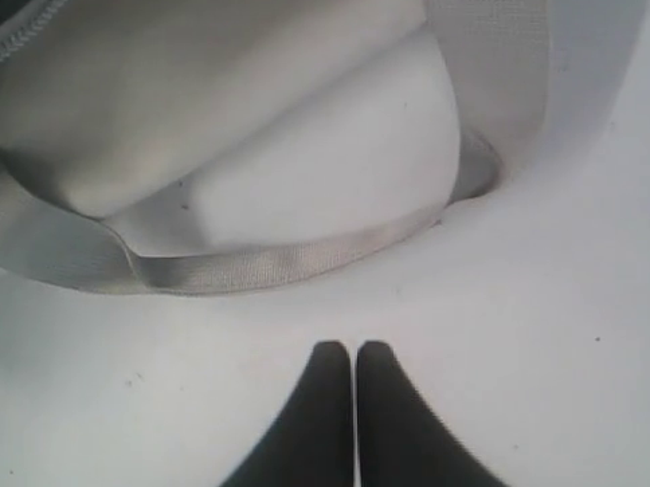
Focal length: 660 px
If you measured from the camera, how much farther would the webbing strap near (270,263) be than the point at (468,95) (cm)? Leave out the unit. If something is missing from the image, reply 'null'. 5.2
Length of the straight line joining the point at (194,254) and the point at (262,205) (cm)? Leave out the unit. 3.8
